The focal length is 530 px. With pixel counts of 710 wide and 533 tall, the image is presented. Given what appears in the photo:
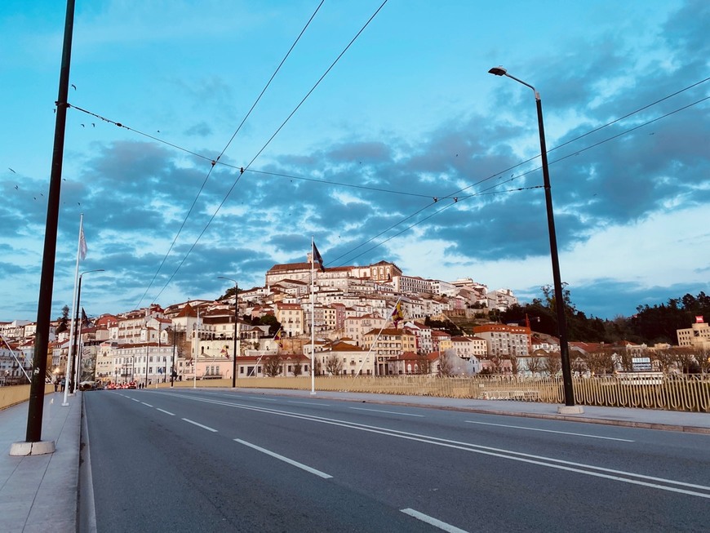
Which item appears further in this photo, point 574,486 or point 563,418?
point 563,418

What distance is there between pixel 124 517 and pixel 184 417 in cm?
1387

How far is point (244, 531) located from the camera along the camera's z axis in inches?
209

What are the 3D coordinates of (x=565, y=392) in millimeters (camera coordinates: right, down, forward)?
(6892, 4106, 17312)

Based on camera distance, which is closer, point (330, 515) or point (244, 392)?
point (330, 515)

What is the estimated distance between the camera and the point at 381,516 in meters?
5.63

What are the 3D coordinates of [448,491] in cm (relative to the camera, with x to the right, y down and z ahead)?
(117, 282, 662)

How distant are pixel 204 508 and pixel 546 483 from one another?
14.2 feet

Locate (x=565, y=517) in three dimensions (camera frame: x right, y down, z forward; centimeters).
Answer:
(215, 256, 540)

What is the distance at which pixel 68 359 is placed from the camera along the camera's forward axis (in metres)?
34.6

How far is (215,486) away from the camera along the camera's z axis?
7438 millimetres

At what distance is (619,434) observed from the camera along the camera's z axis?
12.4m

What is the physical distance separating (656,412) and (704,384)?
184 cm

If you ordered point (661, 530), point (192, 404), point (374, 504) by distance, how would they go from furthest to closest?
point (192, 404) > point (374, 504) > point (661, 530)

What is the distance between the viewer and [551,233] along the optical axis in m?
18.1

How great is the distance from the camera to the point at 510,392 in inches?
999

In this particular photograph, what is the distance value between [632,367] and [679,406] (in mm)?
9269

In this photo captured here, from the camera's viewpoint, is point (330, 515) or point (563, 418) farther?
point (563, 418)

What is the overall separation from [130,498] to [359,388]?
106 ft

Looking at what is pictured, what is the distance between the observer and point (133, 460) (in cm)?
998

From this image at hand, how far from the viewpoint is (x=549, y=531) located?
4992 mm

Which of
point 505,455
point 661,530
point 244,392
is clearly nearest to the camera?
point 661,530

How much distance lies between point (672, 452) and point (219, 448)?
8.66 meters
